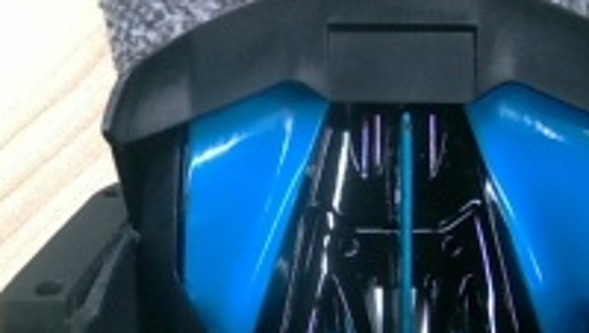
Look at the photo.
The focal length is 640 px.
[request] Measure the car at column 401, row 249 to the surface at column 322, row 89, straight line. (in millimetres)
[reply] about 20 mm
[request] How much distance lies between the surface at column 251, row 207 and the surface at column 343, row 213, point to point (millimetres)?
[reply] about 10 mm
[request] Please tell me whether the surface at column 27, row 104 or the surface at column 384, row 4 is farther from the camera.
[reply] the surface at column 27, row 104
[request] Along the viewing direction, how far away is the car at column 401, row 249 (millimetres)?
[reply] about 71 mm
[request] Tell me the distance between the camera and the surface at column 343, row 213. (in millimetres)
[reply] about 72 mm
